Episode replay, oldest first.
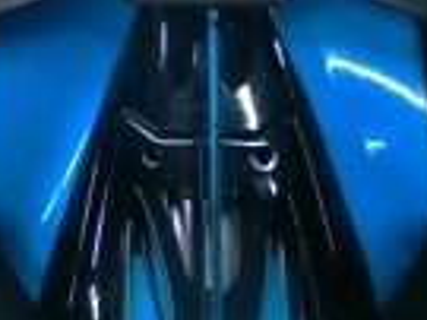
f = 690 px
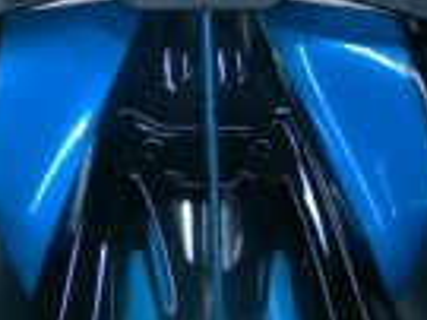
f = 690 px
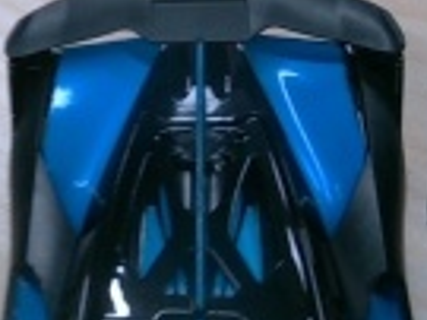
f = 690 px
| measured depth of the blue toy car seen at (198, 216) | 88 millimetres |
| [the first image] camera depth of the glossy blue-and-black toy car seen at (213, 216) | 78 millimetres |
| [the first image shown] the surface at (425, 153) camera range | 77 millimetres |
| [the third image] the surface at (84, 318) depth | 86 millimetres |
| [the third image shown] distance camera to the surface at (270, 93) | 92 millimetres |
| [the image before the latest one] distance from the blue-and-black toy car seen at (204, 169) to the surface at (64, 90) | 17 millimetres |
